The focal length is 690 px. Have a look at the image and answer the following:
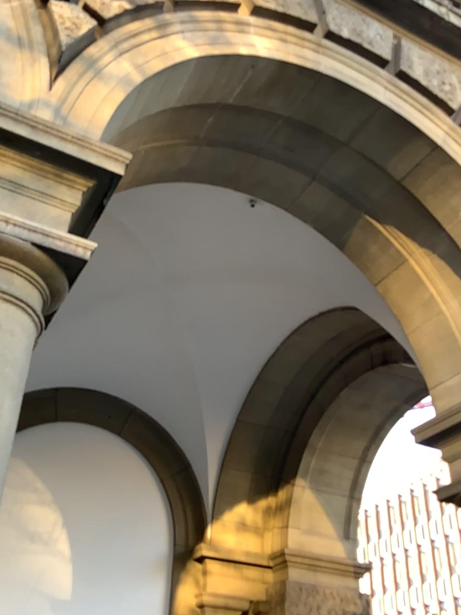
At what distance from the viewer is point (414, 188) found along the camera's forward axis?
4058mm

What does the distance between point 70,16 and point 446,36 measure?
255cm

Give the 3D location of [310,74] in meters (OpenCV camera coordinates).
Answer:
(0.43, -1.24, 3.62)

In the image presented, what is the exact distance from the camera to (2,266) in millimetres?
2090

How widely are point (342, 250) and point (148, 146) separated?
1.65 meters

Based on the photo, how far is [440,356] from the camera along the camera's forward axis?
4.26 metres

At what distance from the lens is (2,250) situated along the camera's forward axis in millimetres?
2103

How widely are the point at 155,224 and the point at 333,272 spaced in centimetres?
131

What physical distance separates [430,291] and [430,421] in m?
0.80

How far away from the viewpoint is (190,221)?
15.7ft

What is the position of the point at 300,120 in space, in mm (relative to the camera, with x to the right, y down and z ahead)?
(404, -1075, 3901)

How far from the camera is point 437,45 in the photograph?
165 inches

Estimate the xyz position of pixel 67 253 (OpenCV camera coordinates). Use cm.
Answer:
(-51, -17, 218)

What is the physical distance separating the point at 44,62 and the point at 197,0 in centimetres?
106

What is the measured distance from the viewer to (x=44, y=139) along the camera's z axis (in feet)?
7.45

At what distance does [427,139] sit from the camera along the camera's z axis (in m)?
3.84

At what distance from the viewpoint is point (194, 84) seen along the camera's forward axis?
10.9 ft
